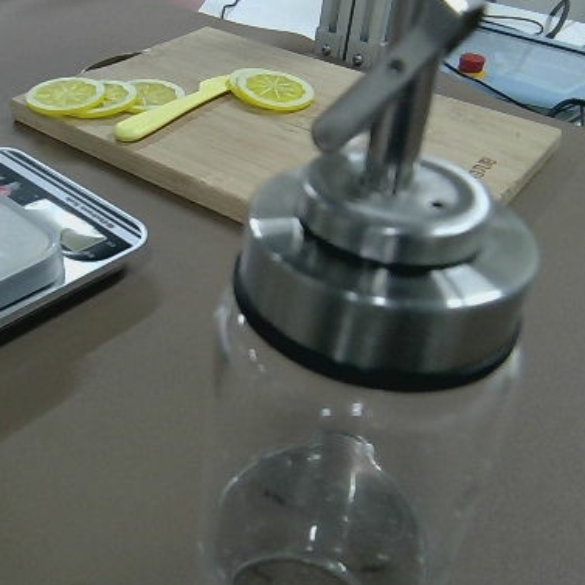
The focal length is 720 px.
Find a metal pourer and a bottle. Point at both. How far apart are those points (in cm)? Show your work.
Metal pourer: at (384, 273), depth ~ 11.3 cm
Bottle: at (366, 374), depth ~ 11.6 cm
Offset across the image ~ 1.7 cm
Depth offset = 11.6 - 11.3 = 0.3 cm
Distance = sqrt(offset across the image**2 + depth offset**2) = sqrt(1.7**2 + 0.3**2) = 1.7 cm
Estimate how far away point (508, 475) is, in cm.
28.6
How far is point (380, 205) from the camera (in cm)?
11.8
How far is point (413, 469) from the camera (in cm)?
12.8
